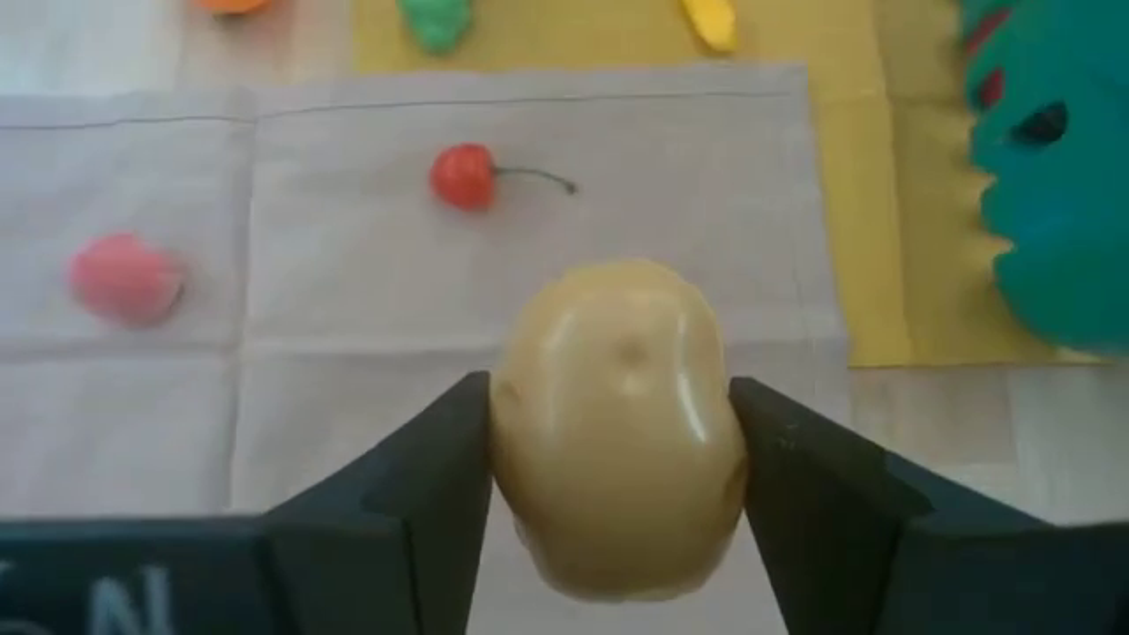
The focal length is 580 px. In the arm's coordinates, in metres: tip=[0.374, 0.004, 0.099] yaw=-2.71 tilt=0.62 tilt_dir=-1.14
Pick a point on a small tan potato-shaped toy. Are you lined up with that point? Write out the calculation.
Small tan potato-shaped toy: at (618, 440)
Spot straight below the gripper: (618, 411)
Offset right in the picture ≈ -0.002 m
Offset up in the picture ≈ -0.007 m
Picture right, in the arm's axes = (cos(yaw), sin(yaw)) = (cos(-2.71), sin(-2.71)) = (-0.908, -0.418)
Picture up, in the arm's axes = (-sin(yaw), cos(yaw)) = (0.418, -0.908)
Move = offset right × picture right + offset up × picture up = -0.002 × (-0.908, -0.418) + (-0.007) × (0.418, -0.908) = (-0.001, 0.007) m
New position = tip + move = (0.374, 0.004) + (-0.001, 0.007) = (0.373, 0.011) m
Length of the move = √((-0.001)² + 0.007²) = 0.007 m
Lined up (within 0.02 m)? 0.007 < 0.02, so yes
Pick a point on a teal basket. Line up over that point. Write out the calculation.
Teal basket: at (1048, 44)
Spot straight below the gripper: (618, 411)
Offset right in the picture ≈ 0.147 m
Offset up in the picture ≈ 0.121 m
Picture right, in the arm's axes = (cos(yaw), sin(yaw)) = (cos(-2.71), sin(-2.71)) = (-0.908, -0.418)
Picture up, in the arm's axes = (-sin(yaw), cos(yaw)) = (0.418, -0.908)
Move = offset right × picture right + offset up × picture up = 0.147 × (-0.908, -0.418) + 0.121 × (0.418, -0.908) = (-0.083, -0.171) m
New position = tip + move = (0.374, 0.004) + (-0.083, -0.171) = (0.291, -0.167) m
Length of the move = √((-0.083)² + (-0.171)²) = 0.190 m
Lined up to begin with (within 0.02 m)? 0.190 ≥ 0.02, so no
